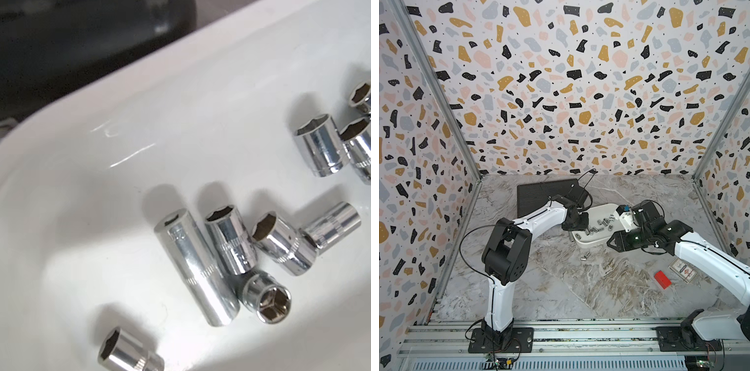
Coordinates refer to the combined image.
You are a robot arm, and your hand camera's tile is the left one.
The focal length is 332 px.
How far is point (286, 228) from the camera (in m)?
0.143
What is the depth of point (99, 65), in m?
0.075
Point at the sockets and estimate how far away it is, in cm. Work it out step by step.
Position in the image: (224, 242)
Edges: (215, 248), (248, 234)
Apparent size = √((248 − 215)² + (248 − 234)²) = 36 px
Real size ≈ 1.5 cm
Depth = focal length × real size ÷ apparent size = 332 × 1.5 ÷ 36 = 13.8 cm
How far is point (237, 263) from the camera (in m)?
0.139
